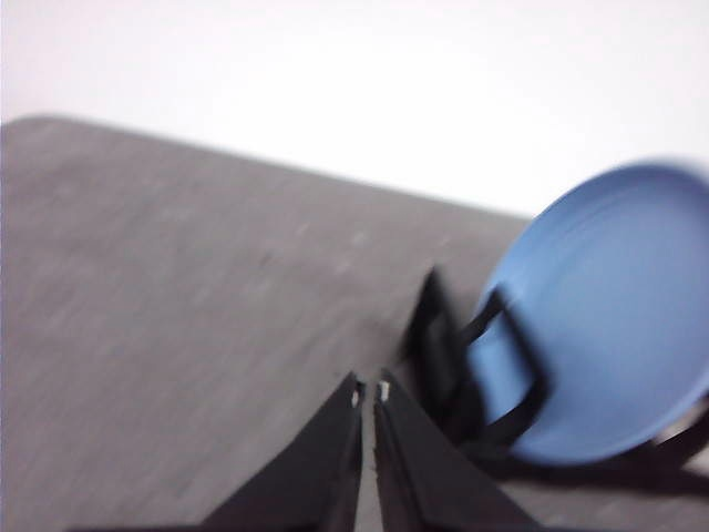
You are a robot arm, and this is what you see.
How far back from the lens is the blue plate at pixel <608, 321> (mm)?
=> 336 mm.
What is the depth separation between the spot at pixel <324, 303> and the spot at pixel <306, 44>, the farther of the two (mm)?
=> Looks like 215 mm.
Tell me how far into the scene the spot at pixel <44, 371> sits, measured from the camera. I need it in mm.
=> 312 mm from the camera.
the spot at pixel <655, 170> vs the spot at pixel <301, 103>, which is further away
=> the spot at pixel <301, 103>
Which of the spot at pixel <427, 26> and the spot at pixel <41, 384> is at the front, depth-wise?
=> The spot at pixel <41, 384> is nearer.
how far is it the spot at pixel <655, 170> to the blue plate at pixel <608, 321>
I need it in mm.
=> The distance is about 103 mm.
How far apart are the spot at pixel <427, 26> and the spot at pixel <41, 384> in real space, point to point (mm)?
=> The distance is about 586 mm.
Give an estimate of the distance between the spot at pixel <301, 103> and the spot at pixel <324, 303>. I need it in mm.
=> 364 mm or so.
